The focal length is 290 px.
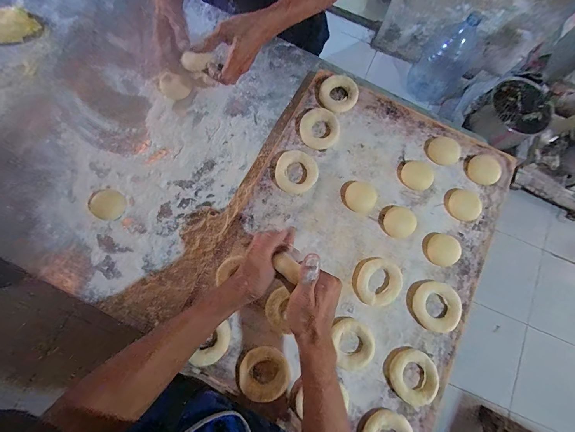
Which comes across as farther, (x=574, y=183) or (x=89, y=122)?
(x=574, y=183)

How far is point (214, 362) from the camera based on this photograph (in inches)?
17.19

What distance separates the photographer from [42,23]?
59.8 centimetres

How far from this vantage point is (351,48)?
1.709 meters

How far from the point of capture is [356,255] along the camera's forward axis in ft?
1.638

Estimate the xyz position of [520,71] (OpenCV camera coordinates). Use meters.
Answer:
(1.090, -0.676, 1.354)

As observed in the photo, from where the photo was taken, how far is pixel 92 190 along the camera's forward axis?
0.527 m

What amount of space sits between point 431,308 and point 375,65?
167.5cm

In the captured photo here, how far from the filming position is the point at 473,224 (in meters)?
0.524

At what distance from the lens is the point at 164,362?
34.5 cm

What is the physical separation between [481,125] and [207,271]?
152.0 cm

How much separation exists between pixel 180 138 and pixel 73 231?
249mm

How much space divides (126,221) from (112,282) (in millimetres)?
108

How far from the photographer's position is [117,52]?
0.600 metres

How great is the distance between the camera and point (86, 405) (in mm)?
309

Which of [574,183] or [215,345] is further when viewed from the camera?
[574,183]

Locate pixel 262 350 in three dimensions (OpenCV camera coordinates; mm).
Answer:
(-39, 205, 442)

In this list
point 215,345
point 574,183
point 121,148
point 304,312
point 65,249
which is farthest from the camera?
point 574,183

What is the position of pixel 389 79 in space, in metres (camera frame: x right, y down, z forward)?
(0.599, -0.807, 1.710)

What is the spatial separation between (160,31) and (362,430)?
2.353 ft

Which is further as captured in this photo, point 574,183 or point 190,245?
point 574,183

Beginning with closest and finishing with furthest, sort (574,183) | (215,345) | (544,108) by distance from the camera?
(215,345)
(544,108)
(574,183)

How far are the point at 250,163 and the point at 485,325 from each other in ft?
5.106
